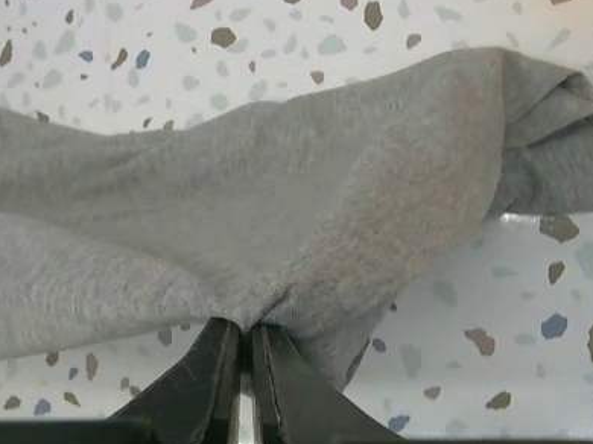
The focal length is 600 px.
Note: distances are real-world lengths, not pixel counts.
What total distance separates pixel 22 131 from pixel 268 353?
468mm

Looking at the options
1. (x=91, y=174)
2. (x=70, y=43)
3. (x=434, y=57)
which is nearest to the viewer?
(x=434, y=57)

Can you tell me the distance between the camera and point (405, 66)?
0.40 meters

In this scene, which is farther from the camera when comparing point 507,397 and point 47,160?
point 47,160

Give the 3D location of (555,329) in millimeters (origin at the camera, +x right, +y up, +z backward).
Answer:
(149, -62, -353)

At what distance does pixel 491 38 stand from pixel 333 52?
0.10 m

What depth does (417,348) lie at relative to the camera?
376mm

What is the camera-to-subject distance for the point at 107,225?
430 mm

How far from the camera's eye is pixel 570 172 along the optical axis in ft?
1.16

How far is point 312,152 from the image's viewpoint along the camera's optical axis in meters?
0.40

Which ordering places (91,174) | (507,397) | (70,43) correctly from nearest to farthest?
(507,397) < (91,174) < (70,43)

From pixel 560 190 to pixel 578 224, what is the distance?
0.88 inches

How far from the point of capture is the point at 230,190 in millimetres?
414

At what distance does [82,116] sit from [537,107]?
0.34 metres

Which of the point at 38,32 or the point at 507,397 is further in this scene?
the point at 38,32

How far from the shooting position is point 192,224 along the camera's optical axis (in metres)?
0.41

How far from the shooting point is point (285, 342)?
111 mm

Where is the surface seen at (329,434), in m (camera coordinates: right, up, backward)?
(0.002, -0.012, -0.033)

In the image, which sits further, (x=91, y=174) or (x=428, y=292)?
(x=91, y=174)

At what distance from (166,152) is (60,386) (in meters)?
0.21

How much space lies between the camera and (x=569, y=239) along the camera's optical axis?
356 millimetres

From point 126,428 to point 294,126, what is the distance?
1.240 feet

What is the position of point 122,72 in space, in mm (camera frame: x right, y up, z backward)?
(-140, 121, -476)
